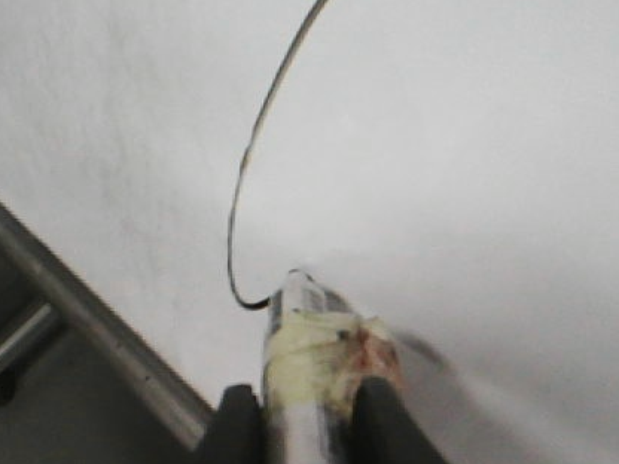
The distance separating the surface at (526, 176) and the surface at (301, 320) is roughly 0.063 m.
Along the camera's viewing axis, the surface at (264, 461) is 0.097 m out.
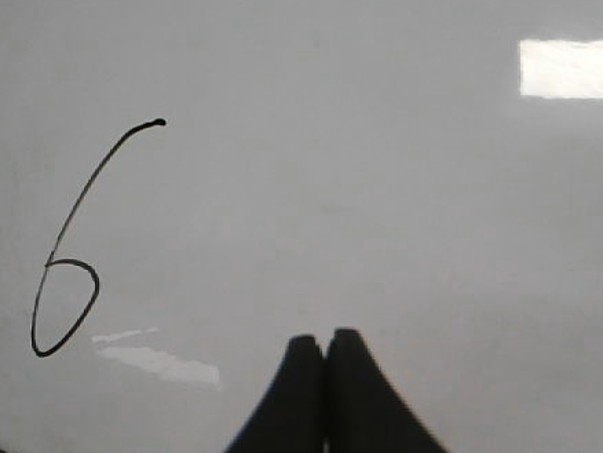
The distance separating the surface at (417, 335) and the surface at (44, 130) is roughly 0.231 m.
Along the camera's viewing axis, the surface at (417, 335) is 0.246 m out.
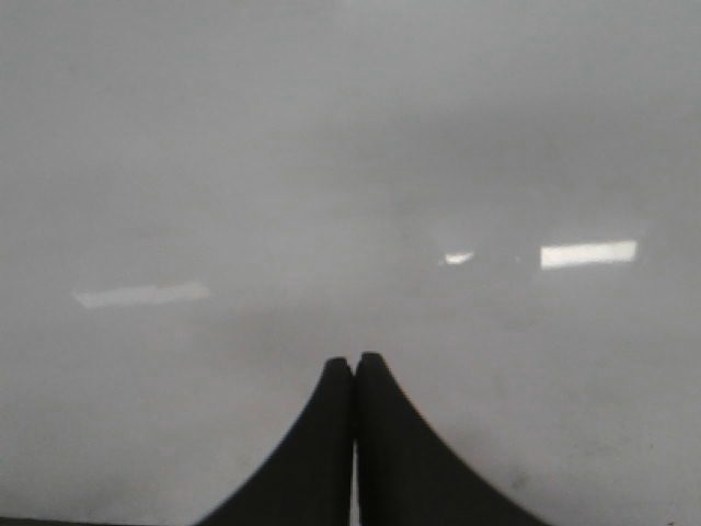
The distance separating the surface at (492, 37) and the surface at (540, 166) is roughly 0.048 m.
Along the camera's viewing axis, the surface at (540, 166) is 0.187 m out.
